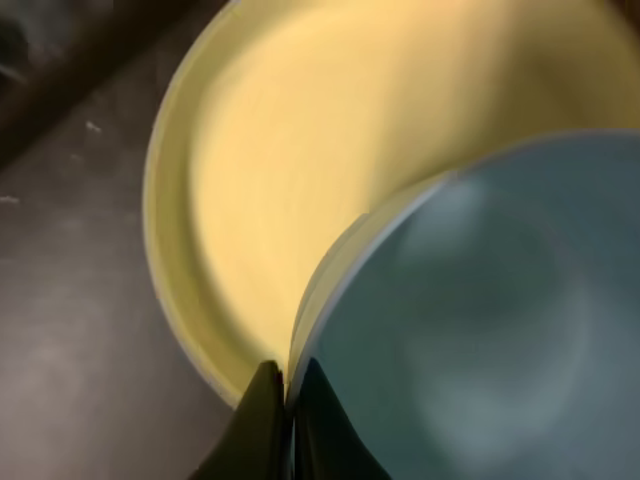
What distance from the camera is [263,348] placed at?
0.168m

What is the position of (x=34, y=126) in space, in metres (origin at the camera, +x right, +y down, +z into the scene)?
(-0.107, -0.043, 0.152)

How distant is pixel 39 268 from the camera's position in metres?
0.160

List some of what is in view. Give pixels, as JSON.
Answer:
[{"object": "light blue bowl", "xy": [483, 307]}]

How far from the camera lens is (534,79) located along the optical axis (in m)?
0.172

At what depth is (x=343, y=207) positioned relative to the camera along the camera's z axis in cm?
16.8

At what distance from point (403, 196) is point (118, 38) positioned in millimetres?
121

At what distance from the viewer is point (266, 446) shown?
2.34 inches

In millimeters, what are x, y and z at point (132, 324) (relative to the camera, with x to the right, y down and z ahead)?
(-75, 34, 167)

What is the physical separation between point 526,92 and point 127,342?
0.184 m

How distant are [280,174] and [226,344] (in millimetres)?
67

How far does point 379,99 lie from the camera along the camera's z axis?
166 millimetres

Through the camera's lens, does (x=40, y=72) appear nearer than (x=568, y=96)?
Yes

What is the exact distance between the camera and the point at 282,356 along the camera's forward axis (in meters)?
0.169

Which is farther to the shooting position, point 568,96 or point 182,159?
point 568,96

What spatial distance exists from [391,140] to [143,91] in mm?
96

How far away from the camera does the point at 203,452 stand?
17.5 cm
